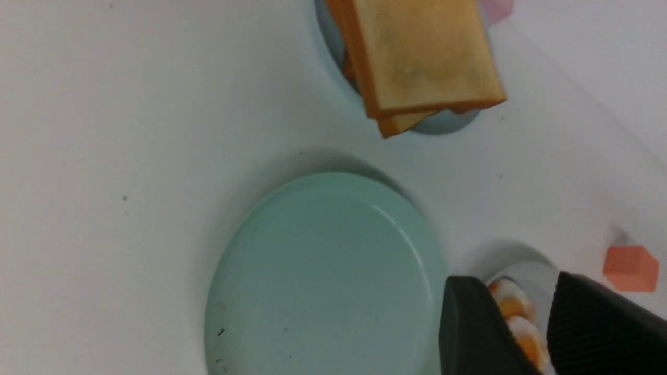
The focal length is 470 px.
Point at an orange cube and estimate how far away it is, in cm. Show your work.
Pixel: (631, 263)
Opposite edges: (630, 291), (631, 246)
Span in pixels = sqrt((631 - 630)^2 + (291 - 246)^2) = 45 px
Actual span: about 4.8 cm
Distance = focal length * actual span / span in pixels = 470 * 4.8 / 45 = 50.1 cm
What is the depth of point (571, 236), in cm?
49.4
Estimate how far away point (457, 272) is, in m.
0.40
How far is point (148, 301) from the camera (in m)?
0.26
